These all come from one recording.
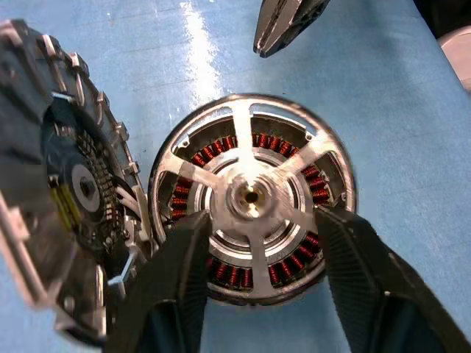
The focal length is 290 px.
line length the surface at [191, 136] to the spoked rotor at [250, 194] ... 37 mm
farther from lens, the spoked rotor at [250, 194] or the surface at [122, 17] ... The surface at [122, 17]
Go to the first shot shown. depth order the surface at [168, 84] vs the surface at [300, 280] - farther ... The surface at [168, 84]
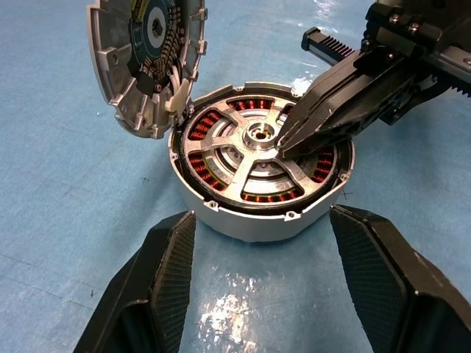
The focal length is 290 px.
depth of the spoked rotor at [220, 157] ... 136 mm
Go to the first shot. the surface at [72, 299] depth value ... 62 mm
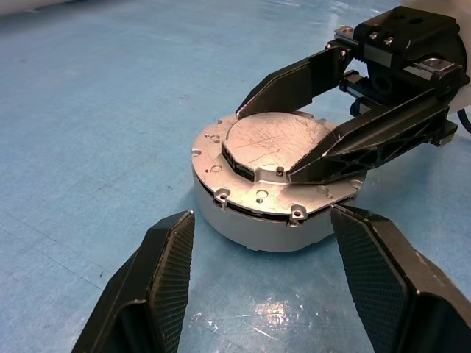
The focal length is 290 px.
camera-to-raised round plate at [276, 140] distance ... 143 mm
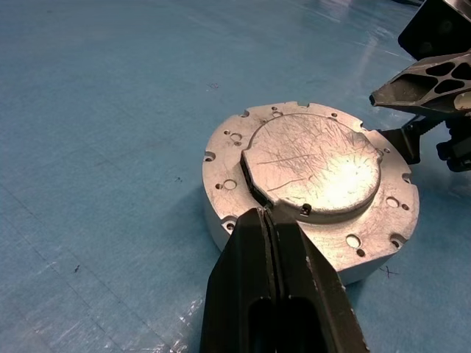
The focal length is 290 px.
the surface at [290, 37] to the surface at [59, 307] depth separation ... 236 mm
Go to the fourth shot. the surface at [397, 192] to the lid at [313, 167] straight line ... 38 mm
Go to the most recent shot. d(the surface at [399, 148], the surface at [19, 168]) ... 197 mm
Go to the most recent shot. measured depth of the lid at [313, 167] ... 119 mm
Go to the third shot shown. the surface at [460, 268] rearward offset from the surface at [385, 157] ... 22 mm
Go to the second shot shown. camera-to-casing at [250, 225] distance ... 119 mm
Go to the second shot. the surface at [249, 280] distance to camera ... 129 mm
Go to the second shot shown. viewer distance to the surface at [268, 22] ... 253 mm
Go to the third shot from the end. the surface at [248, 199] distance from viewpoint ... 122 mm
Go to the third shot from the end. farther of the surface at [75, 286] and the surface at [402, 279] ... The surface at [75, 286]
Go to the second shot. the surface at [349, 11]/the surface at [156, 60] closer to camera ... The surface at [156, 60]
